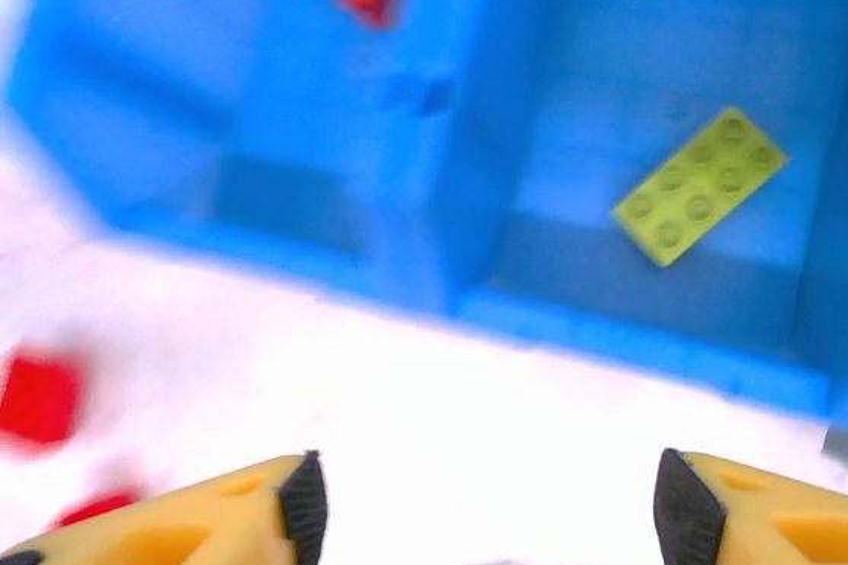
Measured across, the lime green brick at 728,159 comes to 31mm.
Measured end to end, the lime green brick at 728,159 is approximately 64mm.
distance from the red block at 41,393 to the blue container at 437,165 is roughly 260mm
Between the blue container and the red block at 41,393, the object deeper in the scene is the red block.
